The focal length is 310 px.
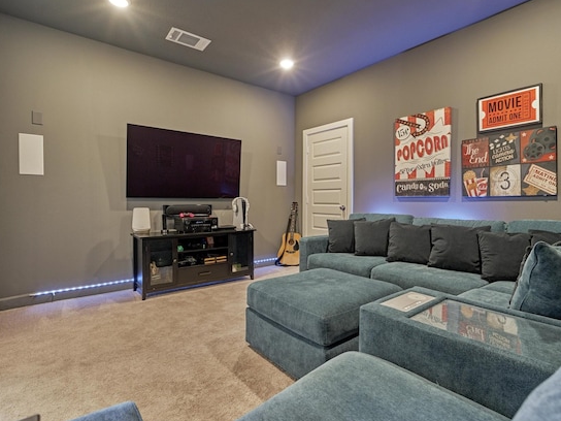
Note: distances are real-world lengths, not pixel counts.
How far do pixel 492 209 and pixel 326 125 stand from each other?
2.55 metres

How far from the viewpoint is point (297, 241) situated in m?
5.01

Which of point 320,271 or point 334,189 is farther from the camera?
point 334,189

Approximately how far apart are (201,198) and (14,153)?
1.93m

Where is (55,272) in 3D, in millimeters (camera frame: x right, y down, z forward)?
(-2349, 652, 3353)

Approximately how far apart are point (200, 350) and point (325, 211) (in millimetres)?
3010

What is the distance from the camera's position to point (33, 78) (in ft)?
10.6

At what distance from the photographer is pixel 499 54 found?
2918 mm

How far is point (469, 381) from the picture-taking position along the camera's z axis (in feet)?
3.33

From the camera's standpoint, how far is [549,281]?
3.70 feet

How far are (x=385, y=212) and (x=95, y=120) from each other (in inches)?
140

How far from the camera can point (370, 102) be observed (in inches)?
161

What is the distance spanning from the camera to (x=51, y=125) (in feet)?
10.9

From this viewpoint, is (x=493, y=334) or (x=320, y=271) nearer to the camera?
(x=493, y=334)

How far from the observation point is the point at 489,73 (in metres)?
2.99

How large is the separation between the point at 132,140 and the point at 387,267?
308 centimetres

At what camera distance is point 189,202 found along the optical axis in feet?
13.7

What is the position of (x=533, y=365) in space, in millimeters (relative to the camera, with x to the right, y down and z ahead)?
(752, 460, 903)

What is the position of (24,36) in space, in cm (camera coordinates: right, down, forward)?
(-251, -171, 316)

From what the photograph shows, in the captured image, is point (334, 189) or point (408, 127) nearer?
point (408, 127)

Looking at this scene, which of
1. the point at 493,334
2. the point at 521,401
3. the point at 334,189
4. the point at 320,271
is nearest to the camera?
the point at 521,401

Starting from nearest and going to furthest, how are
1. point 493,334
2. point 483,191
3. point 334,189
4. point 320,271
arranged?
point 493,334 → point 320,271 → point 483,191 → point 334,189

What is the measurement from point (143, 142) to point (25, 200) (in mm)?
1277
